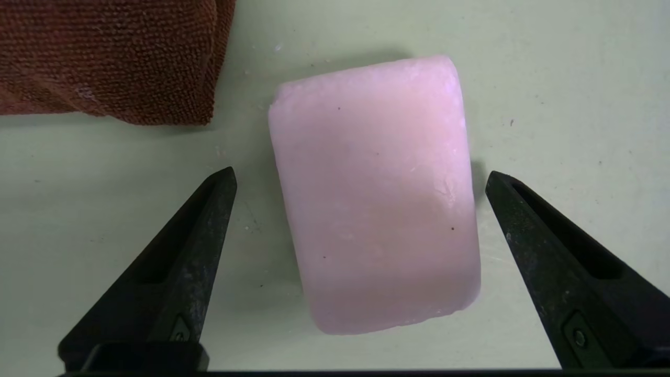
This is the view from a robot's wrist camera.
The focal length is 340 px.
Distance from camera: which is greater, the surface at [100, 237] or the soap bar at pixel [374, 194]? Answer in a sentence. Of the surface at [100, 237] and the soap bar at pixel [374, 194], the one farther from the camera is the surface at [100, 237].
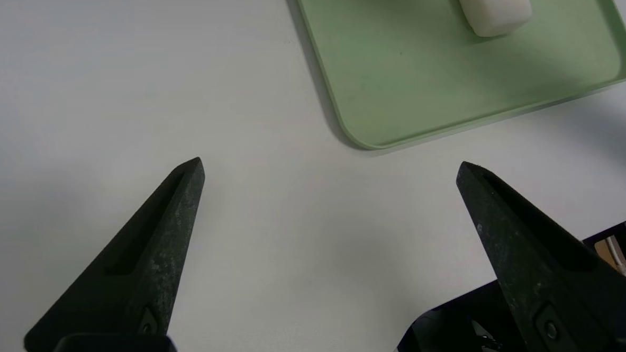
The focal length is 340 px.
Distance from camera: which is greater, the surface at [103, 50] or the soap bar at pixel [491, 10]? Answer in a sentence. Of the surface at [103, 50] and the soap bar at pixel [491, 10], the one farther from the camera is the soap bar at pixel [491, 10].
